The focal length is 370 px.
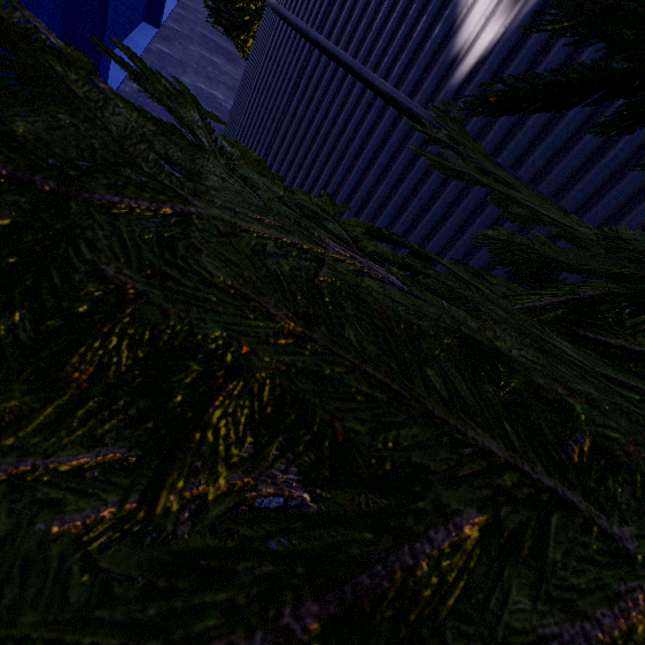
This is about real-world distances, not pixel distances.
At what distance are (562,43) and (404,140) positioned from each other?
124cm

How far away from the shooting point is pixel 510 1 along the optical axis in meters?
2.55

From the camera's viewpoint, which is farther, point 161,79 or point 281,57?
point 281,57

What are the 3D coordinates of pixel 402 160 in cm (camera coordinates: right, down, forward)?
(72, -148, 329)

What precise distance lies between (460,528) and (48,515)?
49 cm

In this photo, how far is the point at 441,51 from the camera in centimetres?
291

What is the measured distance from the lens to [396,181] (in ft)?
11.0

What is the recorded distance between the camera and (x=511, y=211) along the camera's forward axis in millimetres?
1912

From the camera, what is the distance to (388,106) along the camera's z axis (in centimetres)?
329

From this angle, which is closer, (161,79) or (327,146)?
(161,79)

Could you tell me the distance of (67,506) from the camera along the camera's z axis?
467 millimetres

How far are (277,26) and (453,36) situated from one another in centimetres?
318

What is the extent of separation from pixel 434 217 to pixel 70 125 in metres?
3.03

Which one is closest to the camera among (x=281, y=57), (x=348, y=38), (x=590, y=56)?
(x=590, y=56)

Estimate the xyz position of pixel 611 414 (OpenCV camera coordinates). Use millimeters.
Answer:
(549, 174, 715)

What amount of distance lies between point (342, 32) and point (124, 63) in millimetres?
3617

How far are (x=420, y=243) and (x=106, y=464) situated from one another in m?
3.15

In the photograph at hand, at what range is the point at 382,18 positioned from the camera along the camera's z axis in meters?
3.29

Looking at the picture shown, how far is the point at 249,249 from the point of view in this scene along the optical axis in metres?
0.57

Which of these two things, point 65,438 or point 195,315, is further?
point 195,315

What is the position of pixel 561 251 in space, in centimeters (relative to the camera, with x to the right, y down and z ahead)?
(111, -33, 170)

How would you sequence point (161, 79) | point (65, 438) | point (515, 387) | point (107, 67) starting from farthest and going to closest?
point (107, 67)
point (161, 79)
point (515, 387)
point (65, 438)

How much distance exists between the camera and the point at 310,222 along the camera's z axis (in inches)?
37.0
